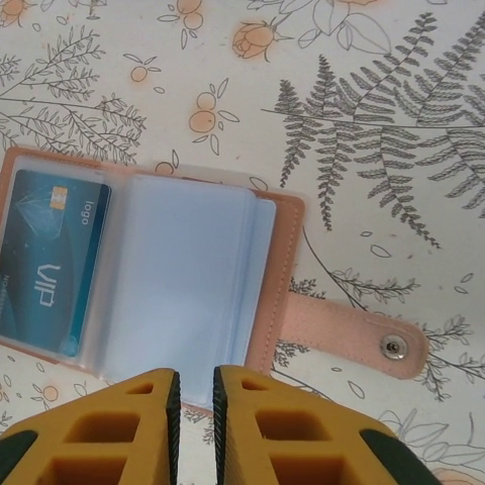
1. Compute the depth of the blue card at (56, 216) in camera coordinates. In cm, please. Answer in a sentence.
Looking through the camera, the blue card at (56, 216) is about 19.9 cm away.
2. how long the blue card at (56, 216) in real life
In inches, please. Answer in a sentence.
The longest side of the blue card at (56, 216) is approximately 3.4 in.
